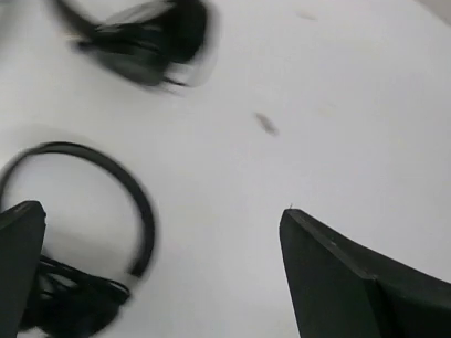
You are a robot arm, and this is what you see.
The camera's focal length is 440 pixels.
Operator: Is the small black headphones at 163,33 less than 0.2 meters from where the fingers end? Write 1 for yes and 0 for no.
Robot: 0
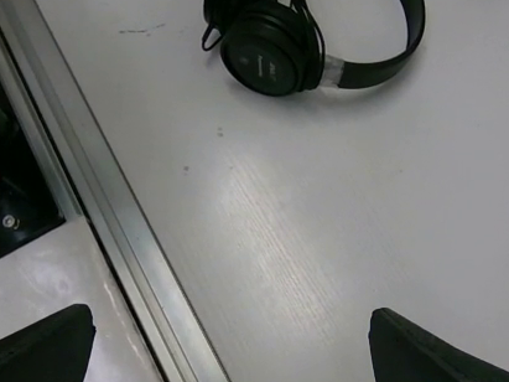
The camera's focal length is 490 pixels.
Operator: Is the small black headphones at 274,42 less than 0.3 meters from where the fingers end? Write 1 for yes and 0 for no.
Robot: 1
